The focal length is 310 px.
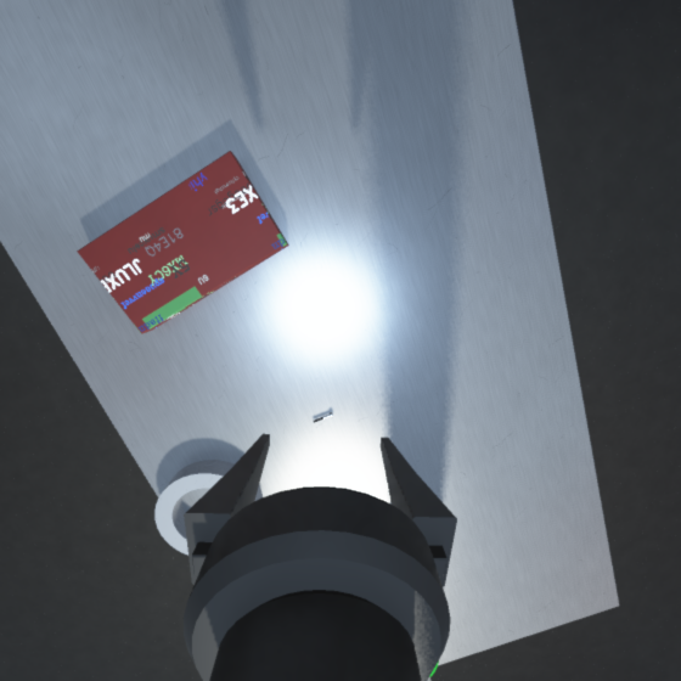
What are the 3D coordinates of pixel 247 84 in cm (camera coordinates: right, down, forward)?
(-8.0, -22.1, 26.8)

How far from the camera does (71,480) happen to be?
1.157 m

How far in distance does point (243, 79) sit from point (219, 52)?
2.7 centimetres

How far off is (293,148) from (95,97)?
0.558 ft

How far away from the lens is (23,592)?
1.265m

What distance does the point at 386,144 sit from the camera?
285 mm

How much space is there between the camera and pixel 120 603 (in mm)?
1305

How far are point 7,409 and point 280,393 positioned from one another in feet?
4.365

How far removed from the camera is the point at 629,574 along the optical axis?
56.12 inches

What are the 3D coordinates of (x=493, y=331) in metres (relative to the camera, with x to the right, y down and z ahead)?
(0.164, -0.010, 0.334)

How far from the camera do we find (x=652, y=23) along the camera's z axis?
0.910 m

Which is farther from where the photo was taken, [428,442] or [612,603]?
[612,603]

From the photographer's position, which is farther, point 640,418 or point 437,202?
point 640,418

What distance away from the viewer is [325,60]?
0.876 ft

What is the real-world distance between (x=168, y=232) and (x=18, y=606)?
1950mm

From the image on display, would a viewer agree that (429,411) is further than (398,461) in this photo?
Yes

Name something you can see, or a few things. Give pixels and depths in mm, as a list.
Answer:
- box [185, 245]: 276 mm

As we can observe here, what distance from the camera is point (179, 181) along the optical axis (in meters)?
0.283
